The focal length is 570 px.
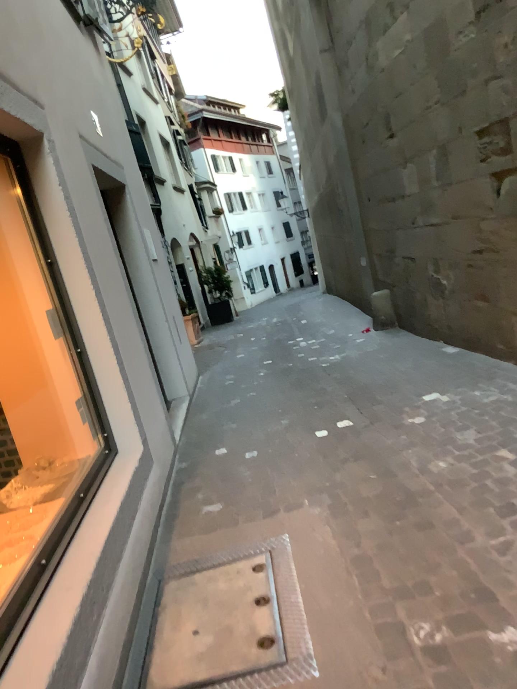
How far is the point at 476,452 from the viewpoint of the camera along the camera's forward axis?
9.58ft

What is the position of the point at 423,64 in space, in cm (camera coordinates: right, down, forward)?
(129, -213, 445)

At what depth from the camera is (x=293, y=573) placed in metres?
2.26

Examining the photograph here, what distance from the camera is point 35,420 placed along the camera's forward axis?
3.04 meters

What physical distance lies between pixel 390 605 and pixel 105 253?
2.46m

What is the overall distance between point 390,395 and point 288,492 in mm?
1501

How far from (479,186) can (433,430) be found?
1810mm

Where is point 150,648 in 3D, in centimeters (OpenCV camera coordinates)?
(-38, 111, 204)

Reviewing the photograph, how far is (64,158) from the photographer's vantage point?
304cm

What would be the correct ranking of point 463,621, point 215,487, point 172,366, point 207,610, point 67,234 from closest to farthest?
point 463,621 → point 207,610 → point 67,234 → point 215,487 → point 172,366

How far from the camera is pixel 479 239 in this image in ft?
13.8

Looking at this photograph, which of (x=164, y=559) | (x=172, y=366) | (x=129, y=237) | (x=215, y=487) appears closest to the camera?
(x=164, y=559)

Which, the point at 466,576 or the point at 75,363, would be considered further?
the point at 75,363

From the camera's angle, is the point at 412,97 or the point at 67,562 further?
the point at 412,97

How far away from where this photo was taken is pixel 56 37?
3.61 metres

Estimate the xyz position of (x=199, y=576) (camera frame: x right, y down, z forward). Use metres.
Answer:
(-0.24, 1.01, 2.40)

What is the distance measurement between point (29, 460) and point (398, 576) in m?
1.99

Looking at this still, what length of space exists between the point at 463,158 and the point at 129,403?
9.51 ft

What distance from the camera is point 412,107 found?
189 inches

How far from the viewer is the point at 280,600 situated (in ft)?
6.94

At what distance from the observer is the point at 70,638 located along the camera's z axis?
5.49ft

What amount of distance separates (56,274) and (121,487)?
115cm

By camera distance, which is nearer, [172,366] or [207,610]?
[207,610]
